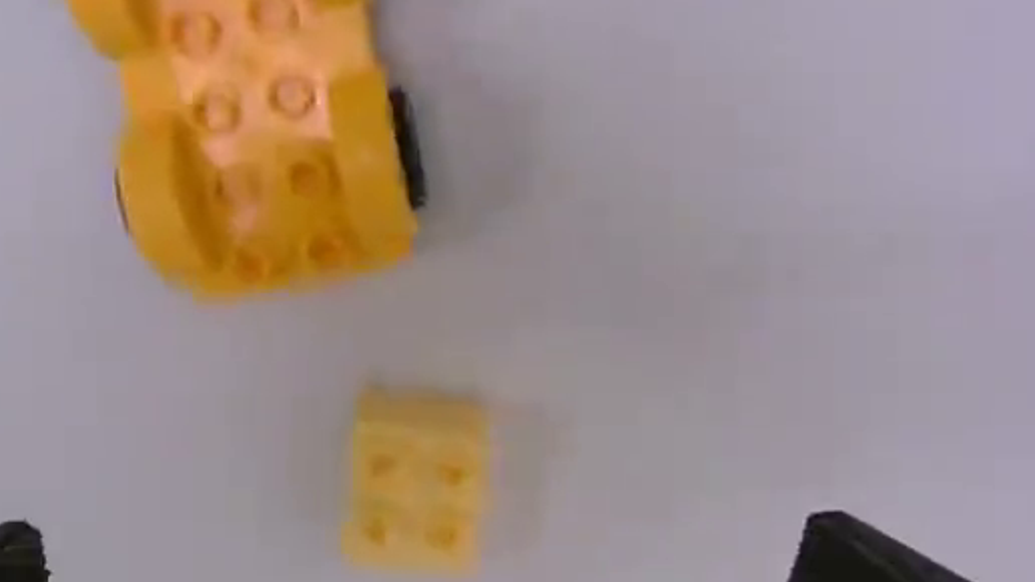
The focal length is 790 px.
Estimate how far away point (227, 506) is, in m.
0.208
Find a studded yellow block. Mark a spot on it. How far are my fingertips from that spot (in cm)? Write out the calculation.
Where the fingertips would meet: pixel (425, 562), depth ≈ 9.5 cm
Studded yellow block: pixel (418, 482), depth ≈ 18.3 cm
Ahead = object depth − fingertip depth = 18.3 − 9.5 = 8.8 cm
Right of the fingertips ≈ -0.1 cm
Down from the fingertips ≈ 1.4 cm
Straight-line distance = √(ahead² + right² + down²) = √(8.8² + (-0.1)² + 1.4²) = 8.9 cm
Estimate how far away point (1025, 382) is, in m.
0.193
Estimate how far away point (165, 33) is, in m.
0.148
